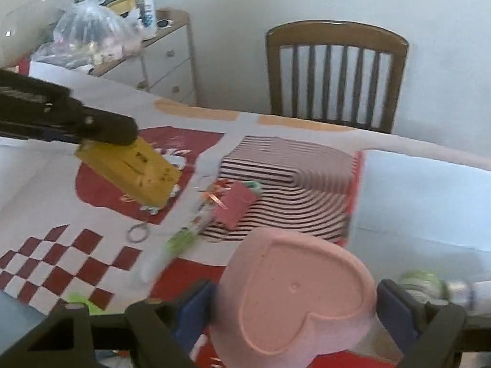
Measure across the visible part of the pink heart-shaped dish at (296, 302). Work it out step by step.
Actual span ≈ 5.7 cm
Edge pixels: (215, 296), (372, 326)
Span in the image = √((372 - 215)² + (326 - 296)²) = 160 px
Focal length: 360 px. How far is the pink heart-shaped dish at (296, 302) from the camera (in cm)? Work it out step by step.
Depth = focal length · actual span / span in the image = 360 · 5.7 / 160 = 12.8 cm
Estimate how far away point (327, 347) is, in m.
0.120
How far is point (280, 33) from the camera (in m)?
1.031
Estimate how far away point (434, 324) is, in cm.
8.1
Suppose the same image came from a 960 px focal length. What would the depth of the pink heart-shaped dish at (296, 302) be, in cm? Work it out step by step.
Depth = focal length · actual span / span in the image = 960 · 5.7 / 160 = 34.2 cm
